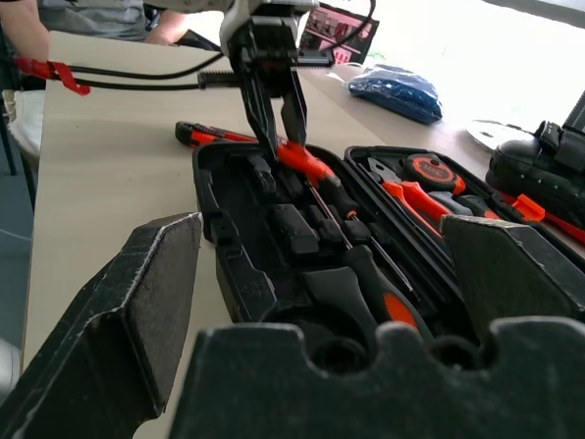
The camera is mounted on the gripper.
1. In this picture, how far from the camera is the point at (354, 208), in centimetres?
Depth: 30.4 cm.
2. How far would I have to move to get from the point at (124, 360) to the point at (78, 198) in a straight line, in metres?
~0.258 m
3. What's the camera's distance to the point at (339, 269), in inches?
Close to 9.4 in.
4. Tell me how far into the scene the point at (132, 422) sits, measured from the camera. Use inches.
2.6 in from the camera.
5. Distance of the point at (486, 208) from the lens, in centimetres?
Looks like 36.5 cm.
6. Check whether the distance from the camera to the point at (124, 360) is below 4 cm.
no
